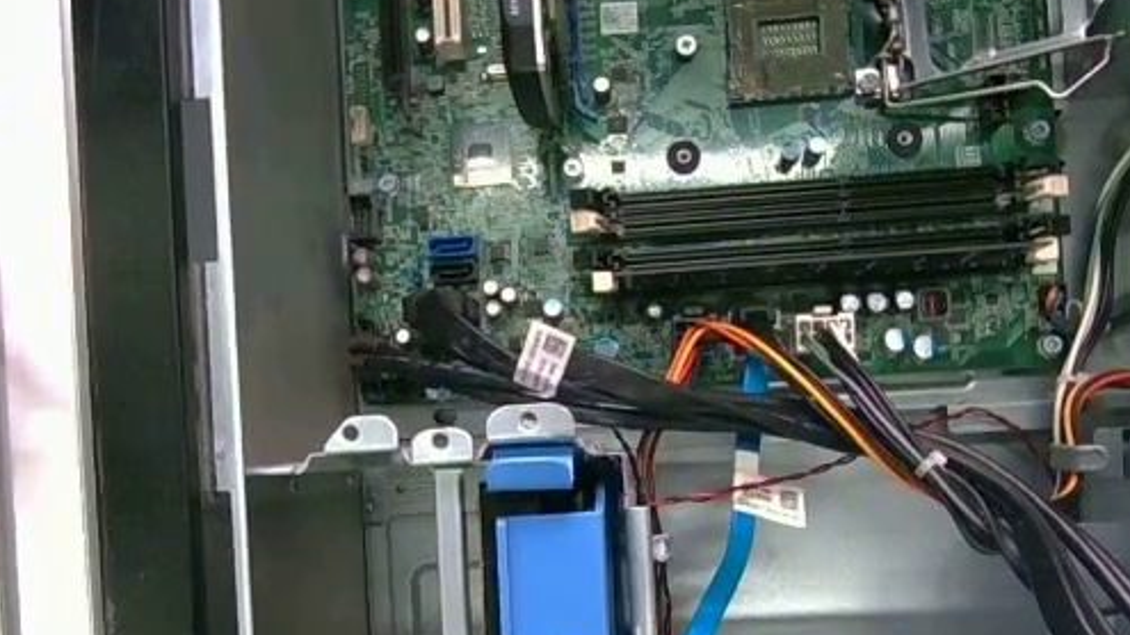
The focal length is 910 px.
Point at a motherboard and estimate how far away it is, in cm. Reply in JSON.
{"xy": [628, 117], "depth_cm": 31.7}
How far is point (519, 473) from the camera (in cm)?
17.5
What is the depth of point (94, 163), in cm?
17.0
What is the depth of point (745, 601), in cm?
33.1
